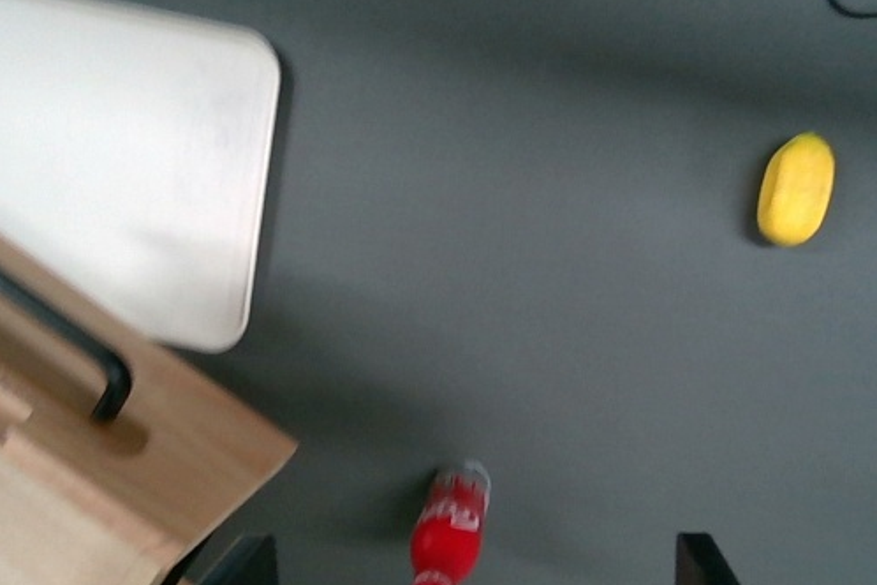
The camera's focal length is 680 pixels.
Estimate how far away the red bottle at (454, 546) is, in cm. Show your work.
Physical size ≈ 5.0 cm
Endpoints: (415, 533), (478, 554)
Size in pixels = sqrt((478 - 415)^2 + (554 - 533)^2) = 66 px
Depth = focal length * physical size / size in pixels = 680 * 5.0 / 66 = 51.5 cm
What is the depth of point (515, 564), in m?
0.632
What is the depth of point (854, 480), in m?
0.609
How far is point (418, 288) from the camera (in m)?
0.587
